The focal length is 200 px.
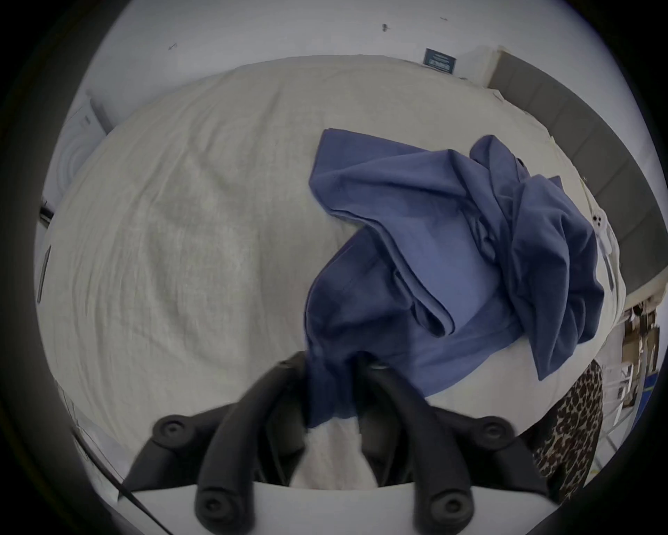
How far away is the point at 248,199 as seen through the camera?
15.1 centimetres

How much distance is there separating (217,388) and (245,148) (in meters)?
0.225

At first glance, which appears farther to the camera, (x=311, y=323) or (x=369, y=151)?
(x=369, y=151)

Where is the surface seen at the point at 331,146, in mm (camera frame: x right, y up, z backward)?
(-3, 120, -172)

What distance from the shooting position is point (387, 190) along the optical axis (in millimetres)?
153

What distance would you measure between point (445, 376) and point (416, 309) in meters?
0.062

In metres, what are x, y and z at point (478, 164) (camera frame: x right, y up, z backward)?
(0.135, 0.096, -0.135)

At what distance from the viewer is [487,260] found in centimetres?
13.3

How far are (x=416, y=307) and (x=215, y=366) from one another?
0.140 metres

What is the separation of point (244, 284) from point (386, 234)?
0.336 feet

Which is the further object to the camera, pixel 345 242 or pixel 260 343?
pixel 345 242

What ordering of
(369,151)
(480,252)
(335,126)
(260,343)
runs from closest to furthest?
(260,343) → (480,252) → (369,151) → (335,126)

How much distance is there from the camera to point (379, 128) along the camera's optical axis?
199 millimetres

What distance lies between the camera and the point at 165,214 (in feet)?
0.468

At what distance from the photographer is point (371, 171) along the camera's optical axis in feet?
0.491

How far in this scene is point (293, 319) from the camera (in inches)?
4.74

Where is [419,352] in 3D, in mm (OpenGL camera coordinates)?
(60, -59, -123)

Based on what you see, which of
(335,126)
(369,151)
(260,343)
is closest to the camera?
(260,343)

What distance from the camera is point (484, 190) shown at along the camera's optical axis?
0.127m

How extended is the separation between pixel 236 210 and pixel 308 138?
0.114m

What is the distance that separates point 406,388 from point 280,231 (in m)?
0.127

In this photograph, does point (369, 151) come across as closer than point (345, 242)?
No

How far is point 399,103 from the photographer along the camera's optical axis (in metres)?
0.238
